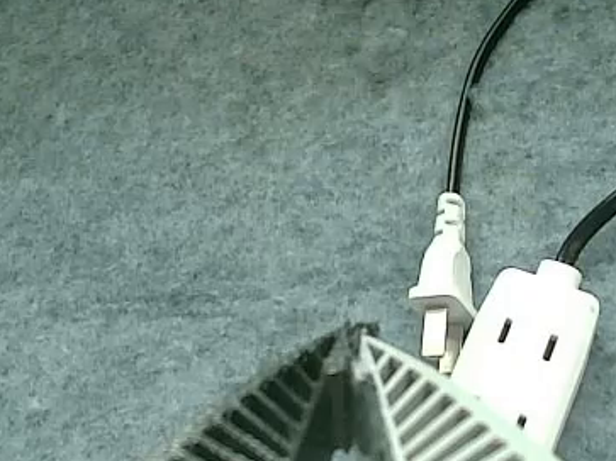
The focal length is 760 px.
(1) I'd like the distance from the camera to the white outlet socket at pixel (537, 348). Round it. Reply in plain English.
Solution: The range from the camera to the white outlet socket at pixel (537, 348) is 19 cm.
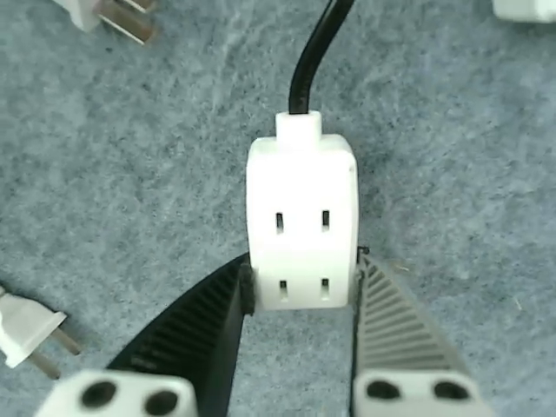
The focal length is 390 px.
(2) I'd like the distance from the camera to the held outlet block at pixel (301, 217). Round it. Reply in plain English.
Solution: The range from the camera to the held outlet block at pixel (301, 217) is 11 cm.
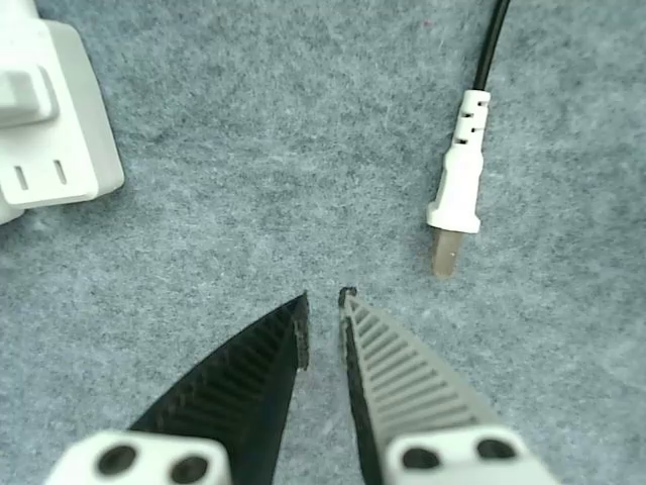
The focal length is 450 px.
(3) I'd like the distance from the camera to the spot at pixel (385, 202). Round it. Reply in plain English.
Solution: The range from the camera to the spot at pixel (385, 202) is 15 cm.
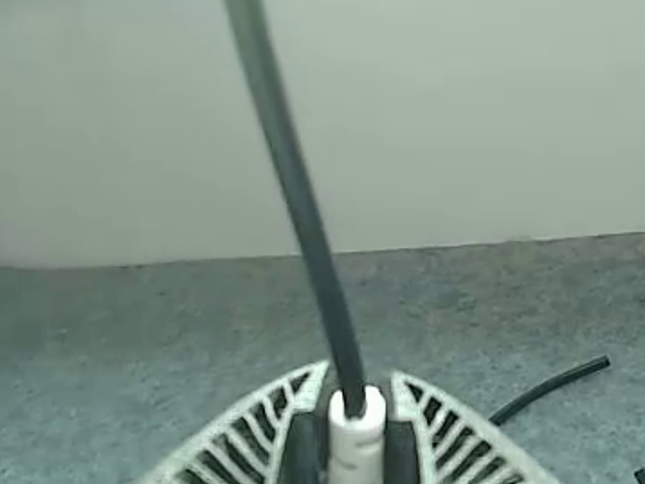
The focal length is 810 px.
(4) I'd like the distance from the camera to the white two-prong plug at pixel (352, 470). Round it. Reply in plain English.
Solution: The range from the camera to the white two-prong plug at pixel (352, 470) is 11 cm.
